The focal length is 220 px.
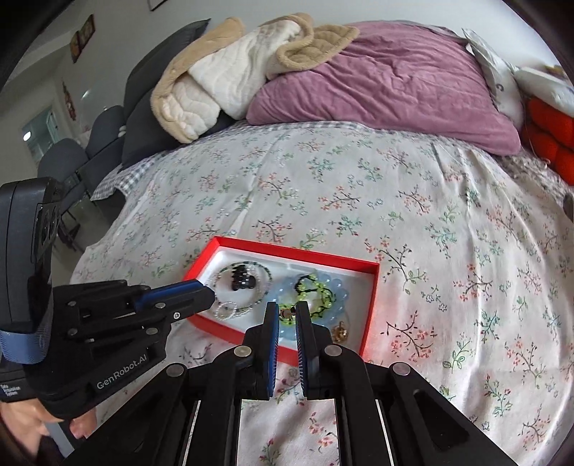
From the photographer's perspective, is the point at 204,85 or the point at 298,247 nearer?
the point at 298,247

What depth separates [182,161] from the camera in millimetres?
526

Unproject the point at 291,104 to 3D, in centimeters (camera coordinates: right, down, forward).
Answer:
(0.9, -40.3, 50.4)

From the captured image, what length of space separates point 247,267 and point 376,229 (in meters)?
0.16

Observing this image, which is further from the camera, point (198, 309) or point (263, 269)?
point (263, 269)

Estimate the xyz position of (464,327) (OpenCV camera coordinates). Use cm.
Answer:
(17.8, 7.6, 16.0)

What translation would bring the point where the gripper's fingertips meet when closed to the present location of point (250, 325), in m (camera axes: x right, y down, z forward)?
(-0.033, 0.028, 0.054)

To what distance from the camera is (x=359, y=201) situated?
29.8 cm

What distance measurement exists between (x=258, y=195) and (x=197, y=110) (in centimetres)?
47.9

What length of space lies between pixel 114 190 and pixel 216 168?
62.1 cm

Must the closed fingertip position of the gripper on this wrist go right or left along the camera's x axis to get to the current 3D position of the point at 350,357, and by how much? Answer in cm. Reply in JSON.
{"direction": "right", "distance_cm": 2.2}

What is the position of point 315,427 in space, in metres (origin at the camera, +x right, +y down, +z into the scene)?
(0.023, 0.143, 0.138)

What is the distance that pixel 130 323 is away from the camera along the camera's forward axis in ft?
0.31

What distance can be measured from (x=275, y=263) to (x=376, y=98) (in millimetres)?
506

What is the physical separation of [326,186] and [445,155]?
249 mm

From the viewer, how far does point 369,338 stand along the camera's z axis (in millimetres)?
187

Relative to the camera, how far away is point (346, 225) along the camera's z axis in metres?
0.28

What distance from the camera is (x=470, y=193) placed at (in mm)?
244

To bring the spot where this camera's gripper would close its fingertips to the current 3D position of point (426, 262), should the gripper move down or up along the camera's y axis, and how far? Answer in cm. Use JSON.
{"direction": "up", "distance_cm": 2.5}

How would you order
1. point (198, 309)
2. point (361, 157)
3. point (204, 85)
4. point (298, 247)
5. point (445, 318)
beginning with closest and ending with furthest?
point (198, 309), point (445, 318), point (298, 247), point (361, 157), point (204, 85)

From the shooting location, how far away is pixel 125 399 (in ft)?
0.53

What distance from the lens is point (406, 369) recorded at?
0.06 meters

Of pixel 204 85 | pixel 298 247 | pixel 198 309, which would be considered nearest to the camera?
pixel 198 309

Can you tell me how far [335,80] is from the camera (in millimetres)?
449

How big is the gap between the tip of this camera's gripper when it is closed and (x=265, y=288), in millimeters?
77

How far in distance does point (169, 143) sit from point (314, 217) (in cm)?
74.5
